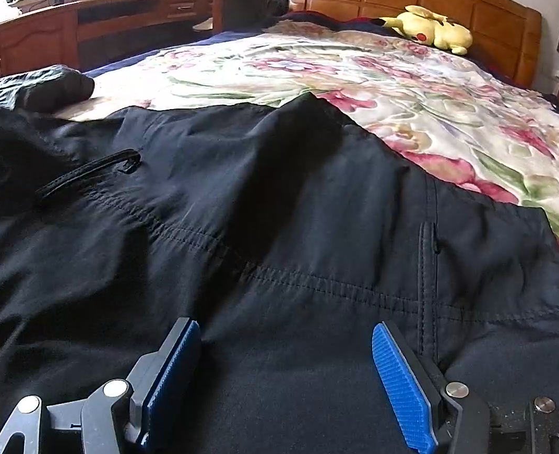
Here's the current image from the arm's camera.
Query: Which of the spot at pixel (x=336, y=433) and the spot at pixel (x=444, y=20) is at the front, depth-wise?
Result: The spot at pixel (x=336, y=433) is the nearer one.
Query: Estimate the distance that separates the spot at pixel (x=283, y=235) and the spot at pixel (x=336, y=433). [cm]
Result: ~10.5cm
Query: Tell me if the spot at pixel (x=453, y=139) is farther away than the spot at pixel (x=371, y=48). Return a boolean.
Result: False
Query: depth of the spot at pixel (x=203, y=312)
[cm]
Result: About 13.5cm from the camera.
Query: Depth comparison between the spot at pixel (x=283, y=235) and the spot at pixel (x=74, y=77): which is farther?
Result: The spot at pixel (x=74, y=77), by depth.
